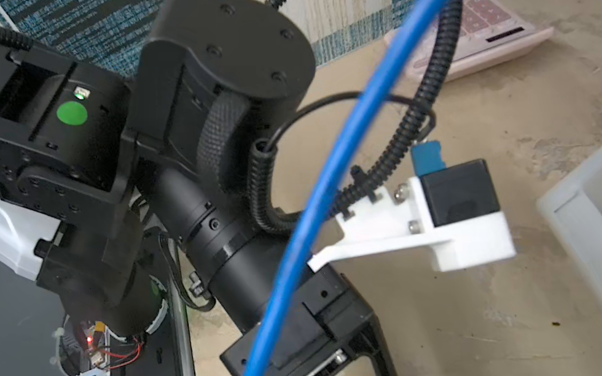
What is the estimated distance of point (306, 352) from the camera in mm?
187

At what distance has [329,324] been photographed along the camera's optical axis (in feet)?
0.591

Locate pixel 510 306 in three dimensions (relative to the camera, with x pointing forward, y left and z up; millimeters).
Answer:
(346, -152, -86)

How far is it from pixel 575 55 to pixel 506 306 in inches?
10.73

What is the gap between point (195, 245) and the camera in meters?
0.211

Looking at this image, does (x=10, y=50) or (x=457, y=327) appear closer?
(x=10, y=50)

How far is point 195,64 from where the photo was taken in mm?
154

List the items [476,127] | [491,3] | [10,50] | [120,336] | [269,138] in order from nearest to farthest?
1. [269,138]
2. [10,50]
3. [120,336]
4. [476,127]
5. [491,3]

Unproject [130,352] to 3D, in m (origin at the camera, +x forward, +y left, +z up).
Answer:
(0.366, 0.164, -0.149)

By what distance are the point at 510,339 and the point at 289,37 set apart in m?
0.267

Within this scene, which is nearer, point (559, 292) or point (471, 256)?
point (471, 256)

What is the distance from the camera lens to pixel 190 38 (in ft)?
0.518

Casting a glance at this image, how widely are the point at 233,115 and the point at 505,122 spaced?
36.9cm

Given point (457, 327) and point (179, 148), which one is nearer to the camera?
point (179, 148)

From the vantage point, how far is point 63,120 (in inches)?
7.29

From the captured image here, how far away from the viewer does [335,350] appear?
186mm

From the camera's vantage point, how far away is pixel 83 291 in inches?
11.01

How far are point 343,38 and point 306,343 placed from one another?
1.799ft

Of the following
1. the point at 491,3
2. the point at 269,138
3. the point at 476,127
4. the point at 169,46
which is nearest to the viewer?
the point at 169,46

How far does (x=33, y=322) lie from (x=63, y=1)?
37.2 cm

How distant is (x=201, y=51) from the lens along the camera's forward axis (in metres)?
0.156

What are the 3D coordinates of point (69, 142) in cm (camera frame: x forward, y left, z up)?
(18.1, 11.0, 2.1)
